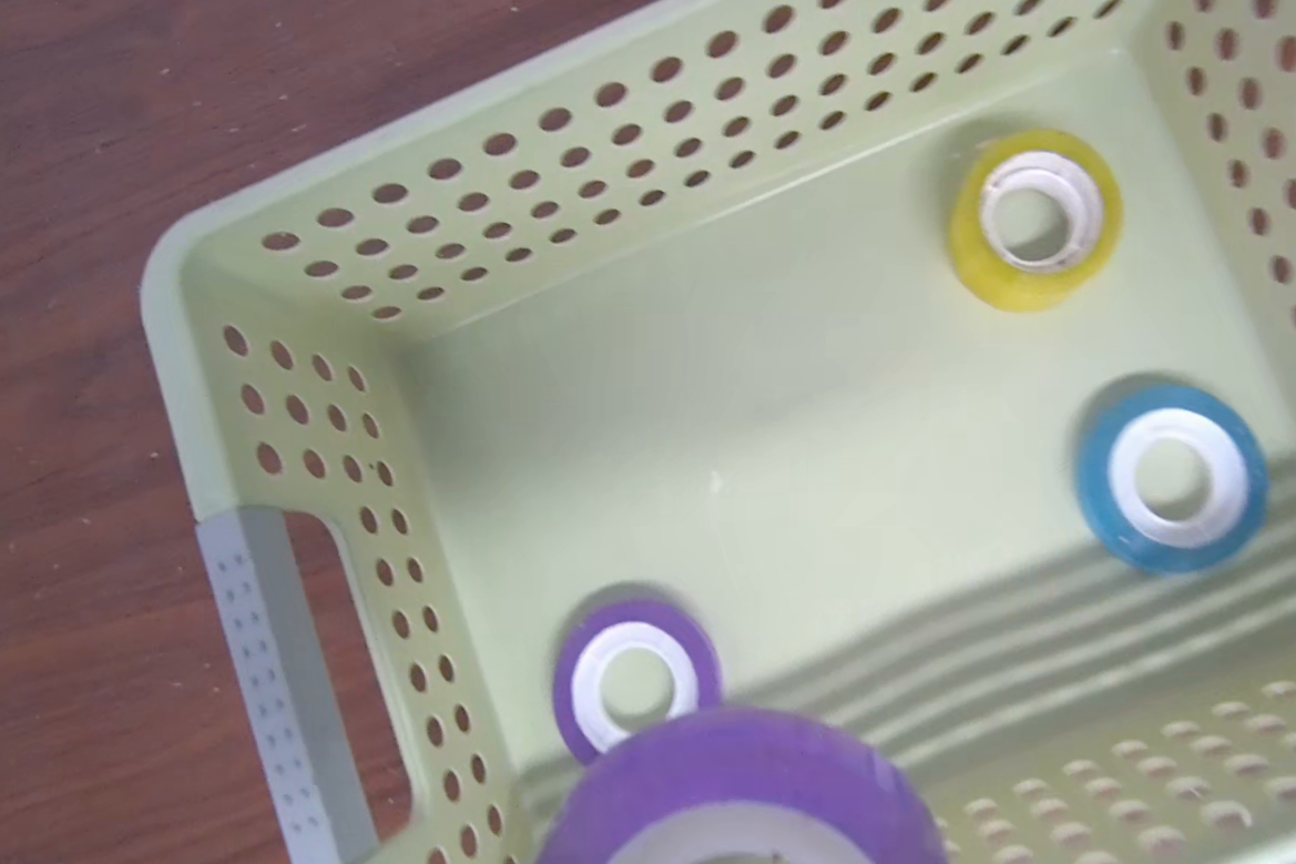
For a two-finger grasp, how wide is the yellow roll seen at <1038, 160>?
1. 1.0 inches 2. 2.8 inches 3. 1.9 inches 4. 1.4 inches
3
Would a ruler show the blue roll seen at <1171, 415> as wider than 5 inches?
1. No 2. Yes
1
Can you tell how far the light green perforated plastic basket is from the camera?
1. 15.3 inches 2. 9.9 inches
2
